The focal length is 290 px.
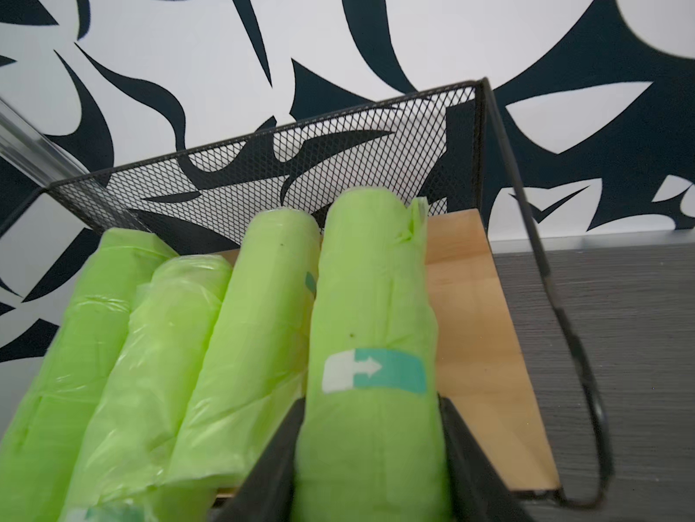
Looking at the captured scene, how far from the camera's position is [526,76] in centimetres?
24.1

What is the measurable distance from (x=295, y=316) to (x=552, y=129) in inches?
11.72

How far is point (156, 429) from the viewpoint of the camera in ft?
0.420

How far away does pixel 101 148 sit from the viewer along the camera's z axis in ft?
1.203

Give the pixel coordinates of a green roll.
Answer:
[371,316]

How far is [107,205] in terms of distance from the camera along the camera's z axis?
434 mm

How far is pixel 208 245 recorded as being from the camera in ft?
1.611

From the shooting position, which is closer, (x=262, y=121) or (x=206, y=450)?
(x=206, y=450)

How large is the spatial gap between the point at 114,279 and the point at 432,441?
196 mm

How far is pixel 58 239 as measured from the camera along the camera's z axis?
1.353ft

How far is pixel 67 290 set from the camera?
42.2cm

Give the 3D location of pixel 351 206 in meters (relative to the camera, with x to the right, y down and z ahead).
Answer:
(0.002, -0.021, 0.121)

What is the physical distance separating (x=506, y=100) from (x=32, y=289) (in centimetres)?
57.9

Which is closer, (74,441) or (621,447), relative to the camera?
(74,441)

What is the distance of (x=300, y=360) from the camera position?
0.469ft

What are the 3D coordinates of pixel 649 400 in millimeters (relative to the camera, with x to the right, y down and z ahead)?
(272, 117, 247)

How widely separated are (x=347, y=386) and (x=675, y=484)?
0.323 m

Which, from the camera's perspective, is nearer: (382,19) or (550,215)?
(382,19)
